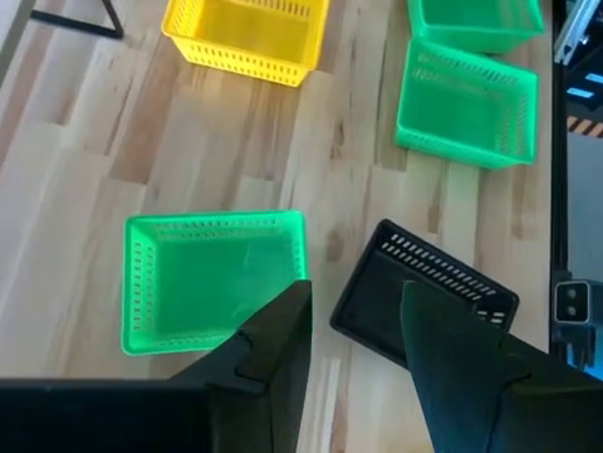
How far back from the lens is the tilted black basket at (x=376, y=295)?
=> That's 16.3 inches.
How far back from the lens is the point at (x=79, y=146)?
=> That's 16.4 inches.
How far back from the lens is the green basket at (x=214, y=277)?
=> That's 15.8 inches.
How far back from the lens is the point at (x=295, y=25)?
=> That's 18.8 inches.
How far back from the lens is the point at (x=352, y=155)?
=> That's 17.7 inches.
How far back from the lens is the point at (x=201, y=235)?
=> That's 15.5 inches.
